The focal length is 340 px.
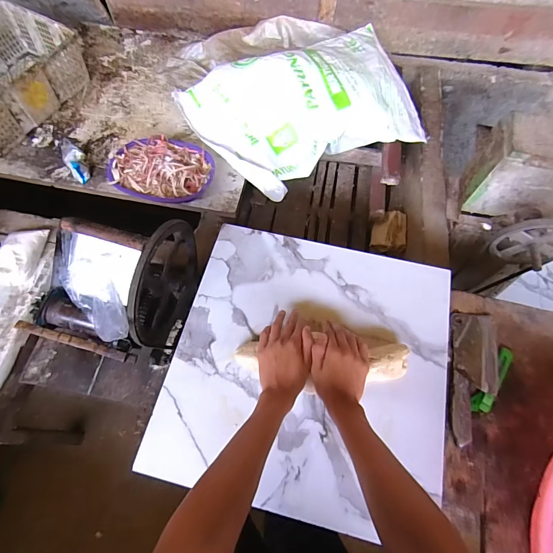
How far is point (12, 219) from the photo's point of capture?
3.348 feet

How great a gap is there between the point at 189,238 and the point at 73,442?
3.453 ft

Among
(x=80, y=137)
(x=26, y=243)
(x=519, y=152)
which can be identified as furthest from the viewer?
(x=80, y=137)

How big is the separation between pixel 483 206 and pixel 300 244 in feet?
1.901

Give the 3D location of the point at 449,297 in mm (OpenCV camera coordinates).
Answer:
(348, 42, 691)

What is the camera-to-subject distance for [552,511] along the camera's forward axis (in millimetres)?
545

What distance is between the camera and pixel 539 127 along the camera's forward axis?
0.798 meters

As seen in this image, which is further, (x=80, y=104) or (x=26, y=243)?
(x=80, y=104)

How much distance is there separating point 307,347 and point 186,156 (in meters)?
0.713

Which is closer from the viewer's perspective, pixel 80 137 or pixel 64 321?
pixel 64 321

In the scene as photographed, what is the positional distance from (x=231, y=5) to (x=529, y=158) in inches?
46.75

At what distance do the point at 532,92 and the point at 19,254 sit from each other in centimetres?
189.8

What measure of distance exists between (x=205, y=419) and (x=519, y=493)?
53.3cm

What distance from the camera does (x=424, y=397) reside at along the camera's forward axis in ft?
2.050

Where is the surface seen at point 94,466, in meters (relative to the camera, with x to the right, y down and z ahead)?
(-0.678, 0.708, 1.278)

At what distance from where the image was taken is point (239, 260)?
2.371 feet

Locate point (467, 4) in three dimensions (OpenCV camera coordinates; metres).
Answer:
(0.682, -0.975, 1.227)

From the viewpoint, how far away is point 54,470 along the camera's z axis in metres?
1.243

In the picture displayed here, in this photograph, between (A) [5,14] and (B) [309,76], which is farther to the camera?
(A) [5,14]

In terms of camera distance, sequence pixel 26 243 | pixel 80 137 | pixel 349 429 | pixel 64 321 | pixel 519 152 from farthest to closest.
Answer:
pixel 80 137 → pixel 26 243 → pixel 519 152 → pixel 64 321 → pixel 349 429

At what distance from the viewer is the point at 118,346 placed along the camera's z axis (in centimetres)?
63.4

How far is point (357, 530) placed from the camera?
52.3 centimetres

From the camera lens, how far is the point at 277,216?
1.234 m
